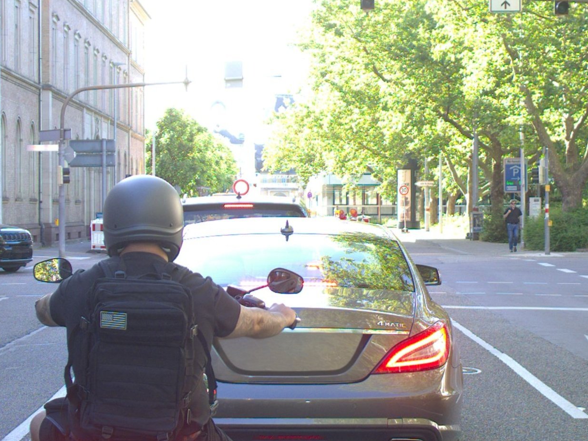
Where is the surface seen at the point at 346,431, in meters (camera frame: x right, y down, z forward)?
(0.25, 1.01, 7.84)

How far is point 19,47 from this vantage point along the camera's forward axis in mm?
53843

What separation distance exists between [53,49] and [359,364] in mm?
53686

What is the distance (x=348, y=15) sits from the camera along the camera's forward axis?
74965 mm

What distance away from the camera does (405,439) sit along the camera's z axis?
7.94m

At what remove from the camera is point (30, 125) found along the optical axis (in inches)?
2175

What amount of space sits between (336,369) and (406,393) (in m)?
0.36

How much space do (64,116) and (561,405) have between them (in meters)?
49.7

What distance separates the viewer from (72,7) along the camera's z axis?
2482 inches

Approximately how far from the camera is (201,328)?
4.94m

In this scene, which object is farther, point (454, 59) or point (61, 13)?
point (454, 59)

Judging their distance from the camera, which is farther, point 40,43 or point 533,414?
point 40,43

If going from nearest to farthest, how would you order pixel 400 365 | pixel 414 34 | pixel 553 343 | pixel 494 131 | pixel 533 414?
pixel 400 365 → pixel 533 414 → pixel 553 343 → pixel 494 131 → pixel 414 34

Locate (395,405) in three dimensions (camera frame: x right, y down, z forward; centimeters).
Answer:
(49, 88, 788)

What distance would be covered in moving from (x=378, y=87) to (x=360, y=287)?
6937 centimetres

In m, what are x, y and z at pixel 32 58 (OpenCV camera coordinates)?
(-9.08, -5.57, 56.75)

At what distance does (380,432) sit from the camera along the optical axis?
782 cm

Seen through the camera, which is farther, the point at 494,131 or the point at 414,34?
the point at 414,34

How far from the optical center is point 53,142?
2378 inches

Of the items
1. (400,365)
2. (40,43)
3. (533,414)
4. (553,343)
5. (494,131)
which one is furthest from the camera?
(494,131)

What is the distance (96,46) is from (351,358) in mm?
63693

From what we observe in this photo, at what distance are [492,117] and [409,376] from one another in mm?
61888

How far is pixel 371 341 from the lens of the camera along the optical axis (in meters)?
7.94
